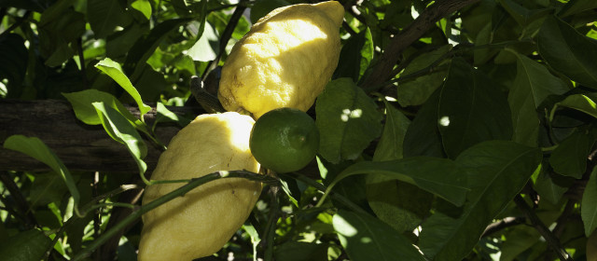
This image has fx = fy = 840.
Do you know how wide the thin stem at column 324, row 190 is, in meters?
0.004 m

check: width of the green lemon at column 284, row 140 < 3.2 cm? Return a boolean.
False

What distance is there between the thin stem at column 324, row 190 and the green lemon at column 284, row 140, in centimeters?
6.0 cm

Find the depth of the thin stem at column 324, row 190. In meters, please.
0.682 m

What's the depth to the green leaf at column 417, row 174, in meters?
0.619 m

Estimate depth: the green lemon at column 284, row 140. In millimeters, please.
652 mm

